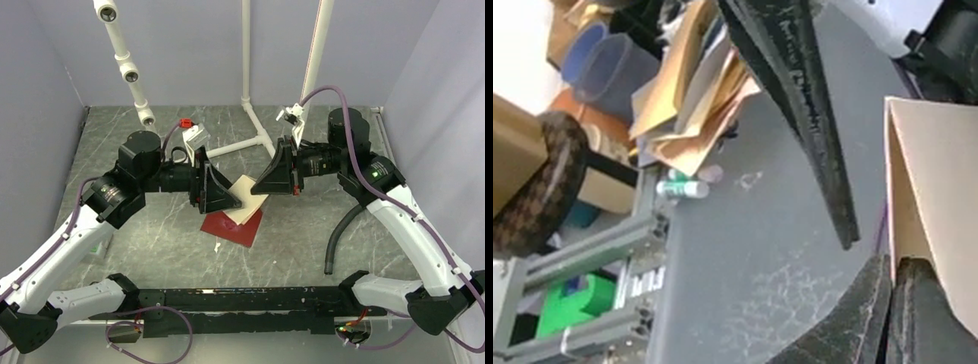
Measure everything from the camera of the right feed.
depth at the spot at pixel x=614, y=330	892 millimeters.
camera proximity the spot at pixel x=669, y=248 vs the spot at pixel x=595, y=218	The spot at pixel x=669, y=248.
the spot at pixel x=941, y=260 depth estimate	133 millimeters.
farther object (the spot at pixel x=687, y=25 | the spot at pixel x=943, y=25)	The spot at pixel x=687, y=25.
est. distance the spot at pixel x=669, y=248 to the spot at pixel x=595, y=218	1685 millimeters.
the spot at pixel x=534, y=357 camera range	976 millimeters.
range the spot at pixel x=943, y=25 to the spot at pixel x=687, y=25	461 millimeters.
